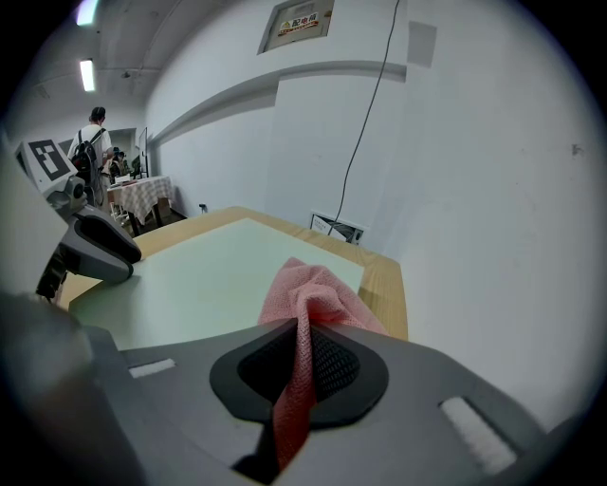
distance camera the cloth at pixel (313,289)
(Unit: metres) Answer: about 0.118 metres
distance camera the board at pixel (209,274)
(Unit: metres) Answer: about 0.141 metres
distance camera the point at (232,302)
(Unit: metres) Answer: about 0.120 metres
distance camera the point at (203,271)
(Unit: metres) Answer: about 0.145 metres
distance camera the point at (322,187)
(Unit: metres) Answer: about 0.702 metres
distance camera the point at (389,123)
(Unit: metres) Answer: about 0.430 metres
